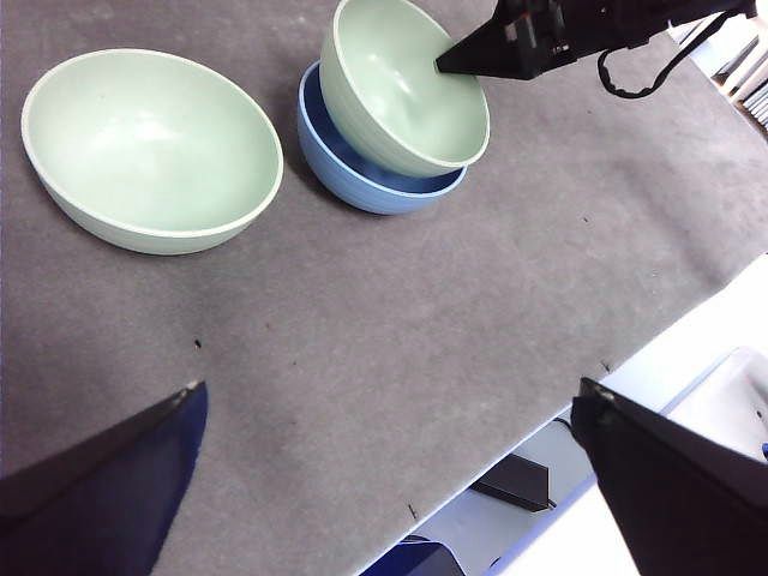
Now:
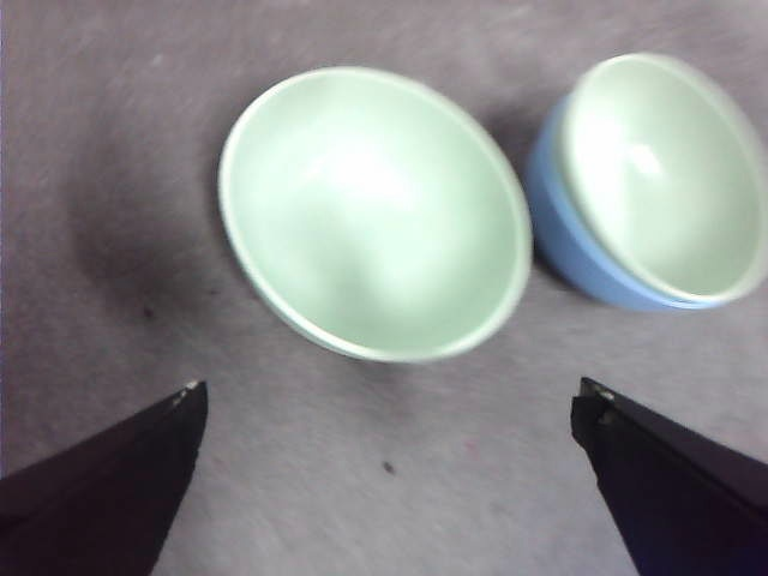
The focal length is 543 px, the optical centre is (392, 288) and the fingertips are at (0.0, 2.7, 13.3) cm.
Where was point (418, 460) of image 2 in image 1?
[223, 336]
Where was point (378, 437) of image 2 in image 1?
[187, 323]
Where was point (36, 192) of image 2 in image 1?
out of view
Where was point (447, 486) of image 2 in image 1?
[250, 353]
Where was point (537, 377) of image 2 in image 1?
[324, 276]
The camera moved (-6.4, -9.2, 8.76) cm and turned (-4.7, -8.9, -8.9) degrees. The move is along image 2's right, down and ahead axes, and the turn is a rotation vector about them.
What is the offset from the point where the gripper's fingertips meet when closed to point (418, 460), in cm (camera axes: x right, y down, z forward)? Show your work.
Same point in image 1: (223, 336)
Lens distortion: small
With the camera's turn undone = (223, 336) rotated by (4.7, 8.9, 8.9) degrees = (310, 271)
Disparity in y = 271 - 460 = -189 px
Pixels from centre = 271 - 288 = -17 px
Depth = (focal length · move down - pixels from centre · move ahead) / disparity = (543 · (-9.2) - (-17) · 8.76) / (-189) = (-4995.6 - (-148.92)) / (-189) = -4846.68 / (-189) = 25.6 cm
Right of the camera = (x - centre x) · depth / focal length = (418 - 392) · 25.6 / 543 = 1.2 cm
Down from the camera = (y - centre y) · depth / focal length = (460 - 288) · 25.6 / 543 = 8.1 cm
From the fingertips = (right, down, depth) - fingertips = (1.2, 8.1, 25.6) - (0.0, 2.7, 13.3) = (1.2, 5.4, 12.3) cm
Between the fingers? no
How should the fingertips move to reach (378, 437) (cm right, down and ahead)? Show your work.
Same point in image 1: (187, 323)
Lens distortion: small
With the camera's turn undone = (187, 323) rotated by (4.7, 8.9, 8.9) degrees = (279, 254)
Disparity in y = 254 - 437 = -183 px
Pixels from centre = 254 - 288 = -34 px
Depth = (focal length · move down - pixels from centre · move ahead) / disparity = (543 · (-9.2) - (-34) · 8.76) / (-183) = (-4995.6 - (-297.84)) / (-183) = -4697.76 / (-183) = 25.7 cm
Right of the camera = (x - centre x) · depth / focal length = (378 - 392) · 25.7 / 543 = -0.7 cm
Down from the camera = (y - centre y) · depth / focal length = (437 - 288) · 25.7 / 543 = 7.1 cm
From the fingertips = (right, down, depth) - fingertips = (-0.7, 7.1, 25.7) - (0.0, 2.7, 13.3) = (-0.7, 4.4, 12.4) cm
Between the fingers? no
